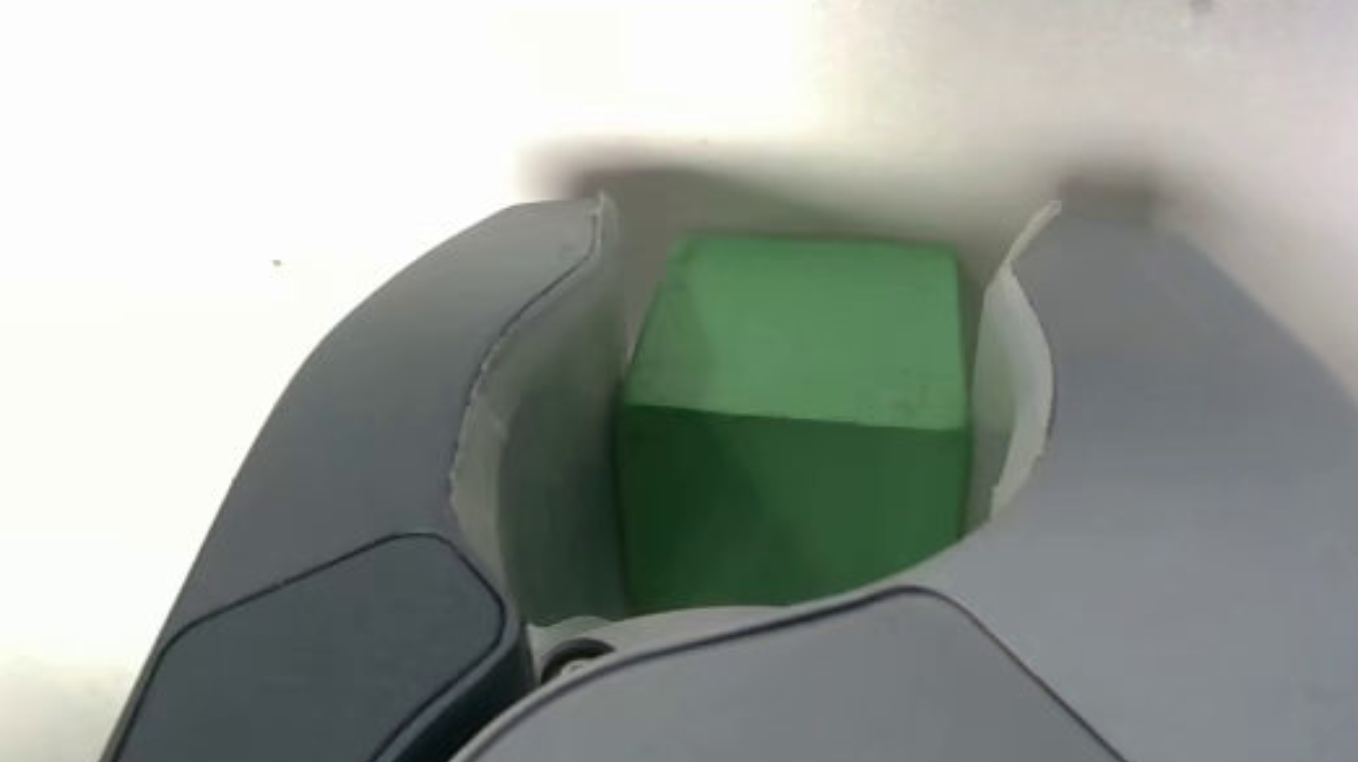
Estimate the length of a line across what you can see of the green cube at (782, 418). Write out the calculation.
True size: about 3.8 cm
Edge pixels: (618, 425), (969, 412)
Size in pixels = sqrt((969 - 618)^2 + (425 - 412)^2) = 351 px
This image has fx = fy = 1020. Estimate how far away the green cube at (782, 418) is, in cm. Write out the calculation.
Distance = focal length * true size / size in pixels = 1020 * 3.8 / 351 = 11.0 cm
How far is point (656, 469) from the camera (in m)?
0.12
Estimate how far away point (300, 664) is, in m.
0.07
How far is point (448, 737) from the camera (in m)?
0.06
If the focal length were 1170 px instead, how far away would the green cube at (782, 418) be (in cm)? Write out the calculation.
Distance = focal length * true size / size in pixels = 1170 * 3.8 / 351 = 12.7 cm
